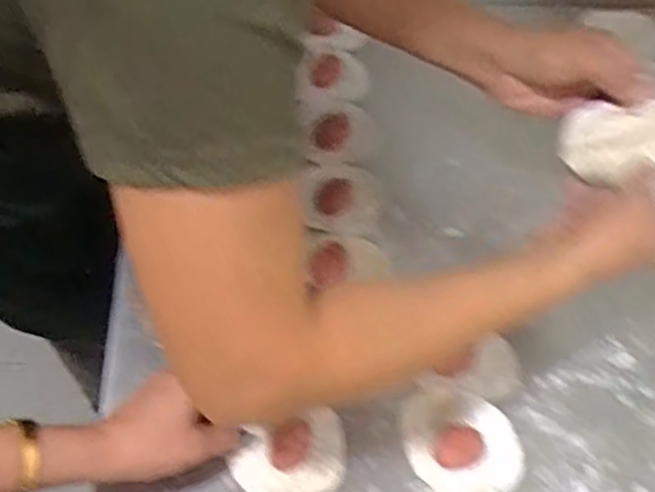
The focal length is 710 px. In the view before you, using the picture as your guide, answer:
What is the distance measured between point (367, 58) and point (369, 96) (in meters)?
0.045

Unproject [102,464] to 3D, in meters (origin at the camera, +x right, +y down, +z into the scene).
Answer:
(-0.143, 0.139, 0.430)

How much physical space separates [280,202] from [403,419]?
279mm

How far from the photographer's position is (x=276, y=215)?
13.56 inches

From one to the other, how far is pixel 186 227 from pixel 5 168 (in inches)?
11.72

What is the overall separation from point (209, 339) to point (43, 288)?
0.469m

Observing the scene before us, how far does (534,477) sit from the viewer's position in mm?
551

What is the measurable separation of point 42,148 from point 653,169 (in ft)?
1.496

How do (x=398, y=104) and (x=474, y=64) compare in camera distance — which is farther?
(x=398, y=104)

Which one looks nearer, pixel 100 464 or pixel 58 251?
pixel 100 464

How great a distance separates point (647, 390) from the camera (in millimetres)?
612

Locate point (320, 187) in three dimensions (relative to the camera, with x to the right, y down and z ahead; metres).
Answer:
(-0.008, -0.055, 0.679)

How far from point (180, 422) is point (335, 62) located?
16.89 inches

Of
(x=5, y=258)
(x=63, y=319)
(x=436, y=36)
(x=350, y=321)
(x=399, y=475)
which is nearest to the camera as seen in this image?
(x=350, y=321)

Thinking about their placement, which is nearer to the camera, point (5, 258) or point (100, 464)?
point (100, 464)

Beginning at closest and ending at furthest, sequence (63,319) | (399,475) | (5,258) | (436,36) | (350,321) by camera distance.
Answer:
(350,321)
(399,475)
(436,36)
(5,258)
(63,319)

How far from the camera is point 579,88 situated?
57.9cm

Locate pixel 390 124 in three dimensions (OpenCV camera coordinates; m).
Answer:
(0.060, -0.122, 0.742)

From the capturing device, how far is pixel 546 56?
585 millimetres

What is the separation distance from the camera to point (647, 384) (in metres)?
0.614

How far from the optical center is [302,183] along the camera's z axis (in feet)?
2.188

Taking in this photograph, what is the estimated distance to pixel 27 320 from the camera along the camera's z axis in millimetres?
821

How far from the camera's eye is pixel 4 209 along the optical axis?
0.604 m
